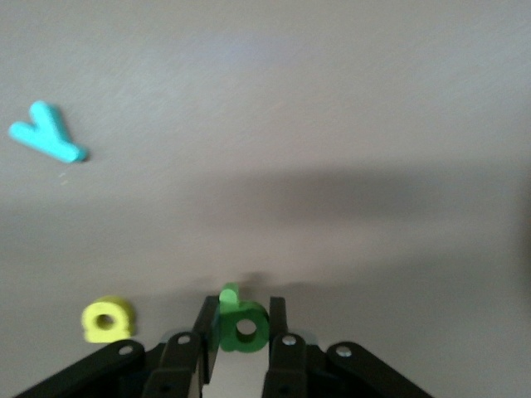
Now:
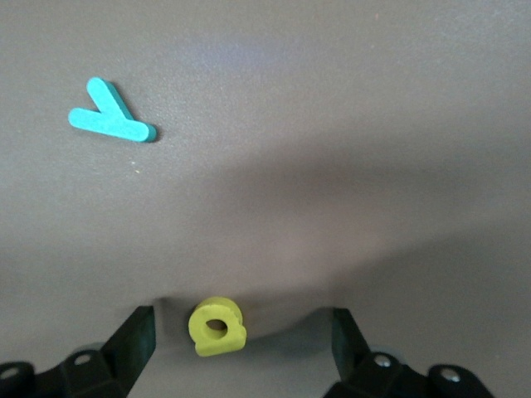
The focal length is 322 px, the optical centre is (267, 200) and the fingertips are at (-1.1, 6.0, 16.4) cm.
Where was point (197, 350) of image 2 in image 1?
[85, 336]
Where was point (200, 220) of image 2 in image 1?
[111, 230]
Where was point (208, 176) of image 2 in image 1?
[127, 195]
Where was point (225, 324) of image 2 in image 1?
[113, 319]
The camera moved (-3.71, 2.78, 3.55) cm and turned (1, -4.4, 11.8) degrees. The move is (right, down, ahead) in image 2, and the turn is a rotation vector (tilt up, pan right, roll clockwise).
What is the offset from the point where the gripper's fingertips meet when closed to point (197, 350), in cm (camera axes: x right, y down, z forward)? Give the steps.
Same point in image 1: (85, 336)
Lens distortion: small
With the camera's turn undone = (85, 336) rotated by (-1, 4.4, -11.8) degrees = (146, 369)
Shift in x = 146 - 197 = -51 px
Pixels from centre = 146 - 267 = -121 px
Depth = (focal length · move right - pixels from centre · move ahead) / shift = (322 · (-3.71) - (-121) · 3.55) / (-51) = (-1194.62 - (-429.55)) / (-51) = -765.07 / (-51) = 15.0 cm
Right of the camera = (x - centre x) · depth / focal length = (197 - 267) · 15.0 / 322 = -3.3 cm
Down from the camera = (y - centre y) · depth / focal length = (350 - 200) · 15.0 / 322 = 7.0 cm
From the fingertips = (right, down, depth) - fingertips = (-3.3, 7.0, 15.0) - (-1.1, 6.0, 16.4) = (-2.2, 1.0, -1.4) cm
Is that point where the fingertips would close? maybe
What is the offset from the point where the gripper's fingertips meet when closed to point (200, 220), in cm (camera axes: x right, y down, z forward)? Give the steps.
Same point in image 1: (111, 230)
Lens distortion: small
With the camera's turn undone = (111, 230) rotated by (-1, 4.4, -11.8) degrees = (150, 262)
Shift in x = 150 - 200 = -50 px
Pixels from centre = 150 - 267 = -117 px
Depth = (focal length · move right - pixels from centre · move ahead) / shift = (322 · (-3.71) - (-117) · 3.55) / (-50) = (-1194.62 - (-415.35)) / (-50) = -779.27 / (-50) = 15.6 cm
Right of the camera = (x - centre x) · depth / focal length = (200 - 267) · 15.6 / 322 = -3.2 cm
Down from the camera = (y - centre y) · depth / focal length = (220 - 200) · 15.6 / 322 = 1.0 cm
From the fingertips = (right, down, depth) - fingertips = (-3.2, 1.0, 15.6) - (-1.1, 6.0, 16.4) = (-2.1, -5.0, -0.8) cm
Is that point where the fingertips would close? no
